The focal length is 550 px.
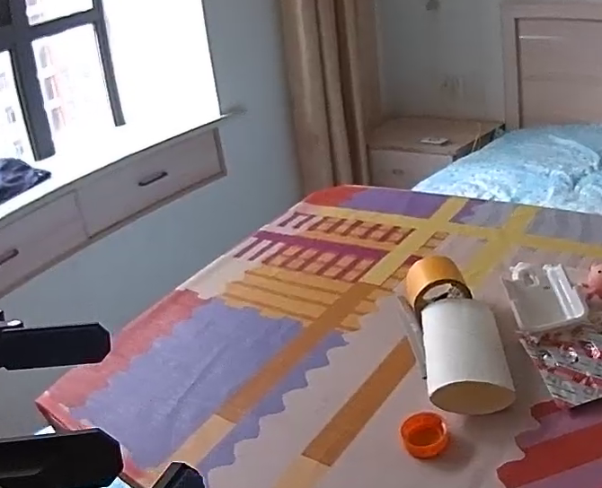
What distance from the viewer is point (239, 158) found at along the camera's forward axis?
1977 millimetres

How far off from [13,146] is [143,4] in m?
0.755

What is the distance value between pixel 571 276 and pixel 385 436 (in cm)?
23.7

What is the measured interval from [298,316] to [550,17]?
73.39 inches

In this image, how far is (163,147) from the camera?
5.801 feet

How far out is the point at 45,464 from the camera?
0.135 meters

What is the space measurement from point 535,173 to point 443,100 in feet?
3.232

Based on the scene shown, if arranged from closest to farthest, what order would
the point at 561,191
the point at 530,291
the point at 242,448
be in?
the point at 242,448, the point at 530,291, the point at 561,191

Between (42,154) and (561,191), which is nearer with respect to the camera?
(561,191)

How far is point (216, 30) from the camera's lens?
1.804 metres

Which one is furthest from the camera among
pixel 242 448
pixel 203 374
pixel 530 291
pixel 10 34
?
pixel 10 34

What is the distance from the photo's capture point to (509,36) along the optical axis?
197.2 cm

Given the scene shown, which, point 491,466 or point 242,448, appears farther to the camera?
point 242,448

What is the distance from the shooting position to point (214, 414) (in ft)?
1.334

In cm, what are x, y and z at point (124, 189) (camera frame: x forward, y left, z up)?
(168.2, 56.1, 18.0)

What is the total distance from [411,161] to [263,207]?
57.6 cm

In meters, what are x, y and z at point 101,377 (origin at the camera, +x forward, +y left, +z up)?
(0.490, 0.193, -0.117)

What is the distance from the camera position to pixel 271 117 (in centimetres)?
203.6

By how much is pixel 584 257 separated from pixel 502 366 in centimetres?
20.2

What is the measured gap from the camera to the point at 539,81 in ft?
6.457

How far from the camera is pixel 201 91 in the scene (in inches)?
75.98

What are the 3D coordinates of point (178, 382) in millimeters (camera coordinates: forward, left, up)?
(455, 108, -113)

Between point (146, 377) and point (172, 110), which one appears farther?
point (172, 110)
